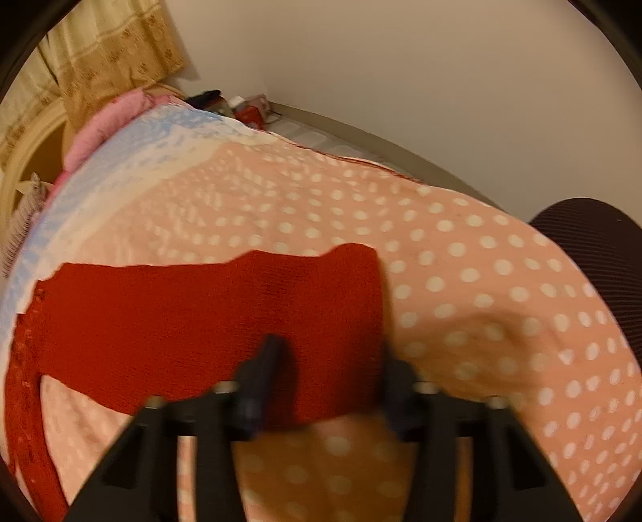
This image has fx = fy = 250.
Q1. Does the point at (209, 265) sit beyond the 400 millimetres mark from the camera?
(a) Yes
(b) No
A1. b

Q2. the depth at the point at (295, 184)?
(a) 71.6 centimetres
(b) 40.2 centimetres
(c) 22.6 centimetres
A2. c

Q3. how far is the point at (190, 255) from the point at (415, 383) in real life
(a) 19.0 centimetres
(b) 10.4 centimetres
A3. a

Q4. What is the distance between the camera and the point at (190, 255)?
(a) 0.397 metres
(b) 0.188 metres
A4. b

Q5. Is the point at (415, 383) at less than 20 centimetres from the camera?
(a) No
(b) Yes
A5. b

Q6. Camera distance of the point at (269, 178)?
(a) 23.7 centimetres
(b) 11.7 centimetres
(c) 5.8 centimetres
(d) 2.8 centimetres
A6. a

